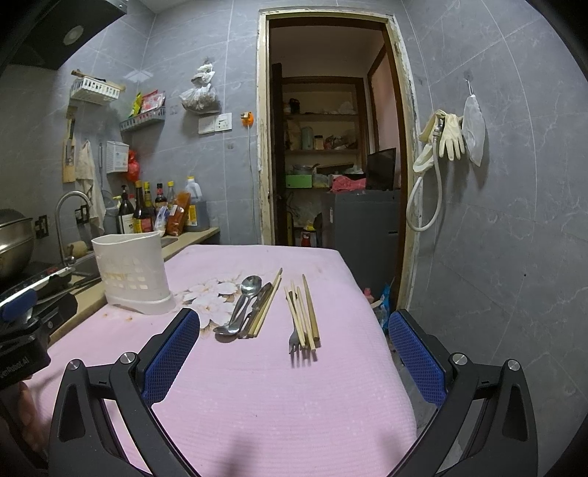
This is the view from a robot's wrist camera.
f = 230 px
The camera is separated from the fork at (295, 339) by 262 mm.
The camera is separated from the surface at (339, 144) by 2105 mm.
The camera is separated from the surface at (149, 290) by 309 mm.
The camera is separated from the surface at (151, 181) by 1001 mm.
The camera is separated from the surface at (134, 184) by 965 mm.
